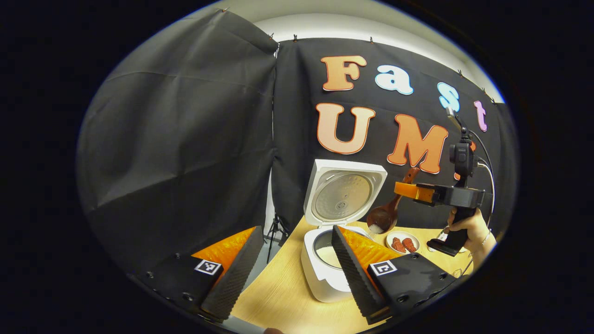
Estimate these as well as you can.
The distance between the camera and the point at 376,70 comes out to 53.4 centimeters.
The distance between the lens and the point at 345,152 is 71.4 centimeters.
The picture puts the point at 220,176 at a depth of 58.3 centimeters.
